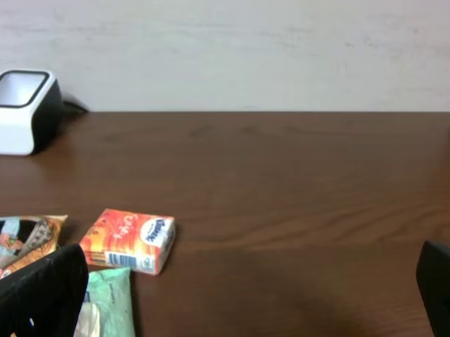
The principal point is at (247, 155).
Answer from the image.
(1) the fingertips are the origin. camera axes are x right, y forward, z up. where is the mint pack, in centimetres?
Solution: -10.1, 14.5, -7.4
